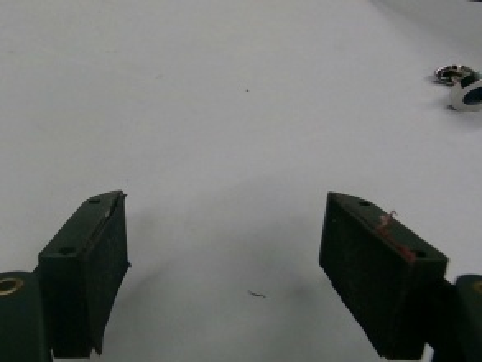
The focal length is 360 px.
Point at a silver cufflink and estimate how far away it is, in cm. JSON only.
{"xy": [479, 86], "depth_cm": 14.5}
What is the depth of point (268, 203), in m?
0.130
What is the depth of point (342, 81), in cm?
16.7
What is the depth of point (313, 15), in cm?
19.9
